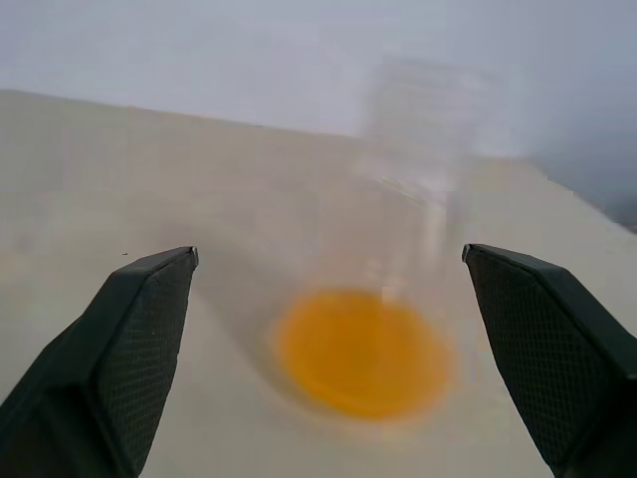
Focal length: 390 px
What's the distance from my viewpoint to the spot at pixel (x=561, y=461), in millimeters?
65
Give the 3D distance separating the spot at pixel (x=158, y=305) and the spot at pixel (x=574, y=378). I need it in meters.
0.074
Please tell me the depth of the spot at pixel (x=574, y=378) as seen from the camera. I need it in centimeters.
6.2
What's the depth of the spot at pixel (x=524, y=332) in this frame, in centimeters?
7.5
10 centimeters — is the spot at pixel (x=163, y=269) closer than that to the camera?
yes
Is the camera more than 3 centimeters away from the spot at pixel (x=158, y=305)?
yes
